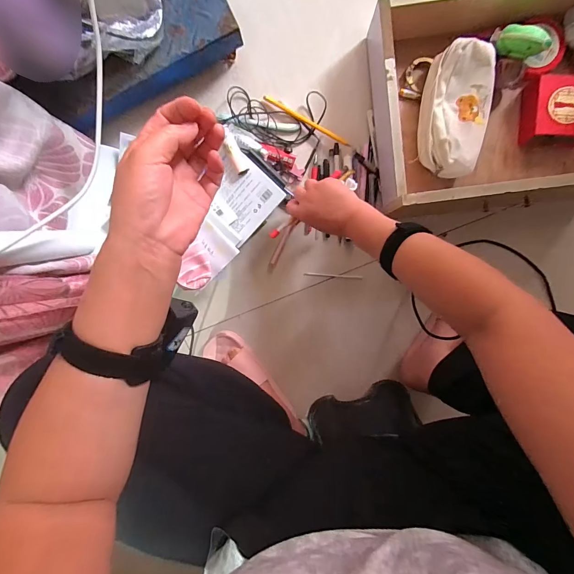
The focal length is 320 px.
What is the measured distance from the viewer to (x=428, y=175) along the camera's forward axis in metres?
0.56

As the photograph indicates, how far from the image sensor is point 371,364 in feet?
2.12

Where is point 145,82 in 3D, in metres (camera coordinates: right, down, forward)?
(-0.220, -0.317, 0.497)

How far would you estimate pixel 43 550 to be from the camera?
0.681 feet

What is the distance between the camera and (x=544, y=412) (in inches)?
8.86

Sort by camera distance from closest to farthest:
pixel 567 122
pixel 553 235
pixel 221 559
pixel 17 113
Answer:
pixel 221 559
pixel 17 113
pixel 567 122
pixel 553 235

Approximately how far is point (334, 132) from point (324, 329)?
370mm

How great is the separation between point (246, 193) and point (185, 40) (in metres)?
0.23

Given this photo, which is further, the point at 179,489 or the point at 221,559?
the point at 179,489

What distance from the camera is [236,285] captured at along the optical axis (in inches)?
24.49

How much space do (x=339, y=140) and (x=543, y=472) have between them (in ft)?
1.72

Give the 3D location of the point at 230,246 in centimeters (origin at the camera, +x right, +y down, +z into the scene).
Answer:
(-9.2, -6.6, 52.5)

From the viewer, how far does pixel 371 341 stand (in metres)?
0.64

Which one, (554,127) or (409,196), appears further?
(554,127)

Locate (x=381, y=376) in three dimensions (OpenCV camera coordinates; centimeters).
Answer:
(19.0, 18.0, 64.4)

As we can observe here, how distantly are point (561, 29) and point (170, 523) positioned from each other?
897 millimetres

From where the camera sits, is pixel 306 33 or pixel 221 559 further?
pixel 306 33

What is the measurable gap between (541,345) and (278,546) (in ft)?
0.85

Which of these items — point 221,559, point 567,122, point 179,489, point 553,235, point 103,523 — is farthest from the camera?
point 553,235

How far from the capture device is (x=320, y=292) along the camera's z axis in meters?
0.63

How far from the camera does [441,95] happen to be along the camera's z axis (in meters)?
0.51

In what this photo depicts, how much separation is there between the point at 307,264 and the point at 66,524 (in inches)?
19.09

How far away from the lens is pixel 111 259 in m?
0.23
